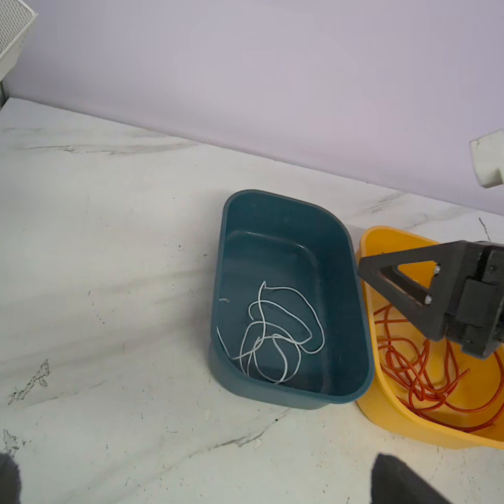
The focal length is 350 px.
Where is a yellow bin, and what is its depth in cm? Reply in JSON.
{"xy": [381, 405], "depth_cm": 34.6}
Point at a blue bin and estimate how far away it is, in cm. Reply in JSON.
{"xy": [283, 242], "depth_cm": 49.3}
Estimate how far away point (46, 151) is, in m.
0.510
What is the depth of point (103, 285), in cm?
40.8
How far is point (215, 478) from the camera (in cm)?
32.2
